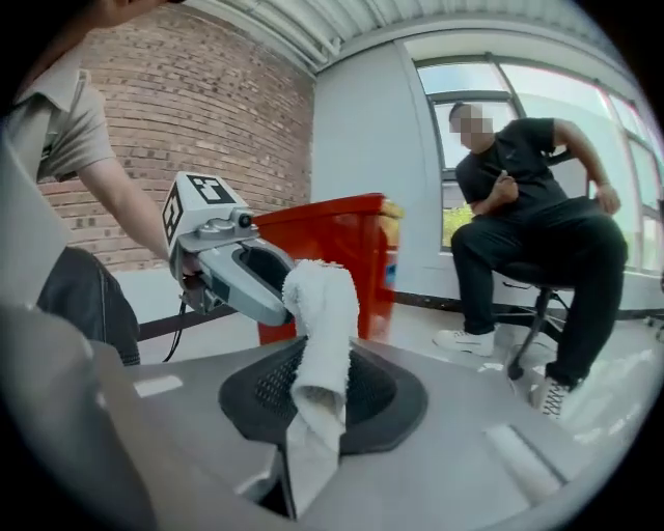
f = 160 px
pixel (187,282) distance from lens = 13.9 centimeters.
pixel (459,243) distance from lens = 50.3 centimeters.
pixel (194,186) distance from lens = 12.5 centimeters.
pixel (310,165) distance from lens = 146.9 centimeters.
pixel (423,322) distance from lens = 81.3 centimeters.
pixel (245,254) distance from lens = 16.6 centimeters.
